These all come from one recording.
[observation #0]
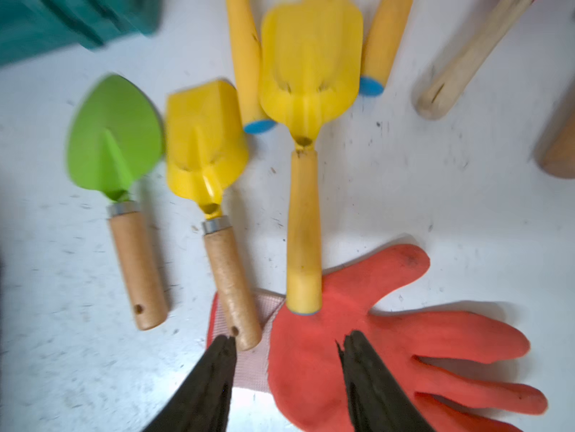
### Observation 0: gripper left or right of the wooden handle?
Left.

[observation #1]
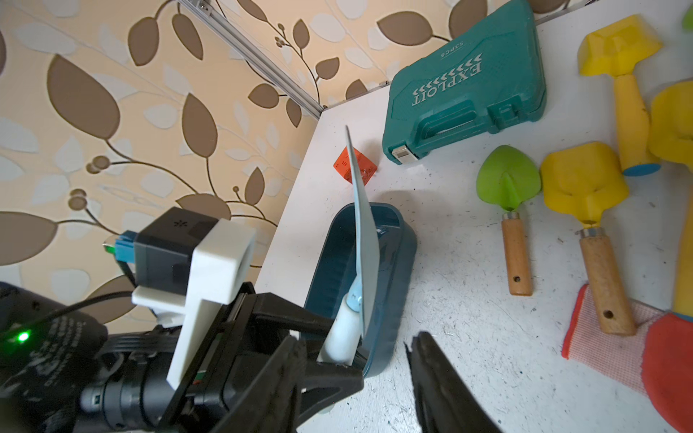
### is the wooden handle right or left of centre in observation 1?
Right.

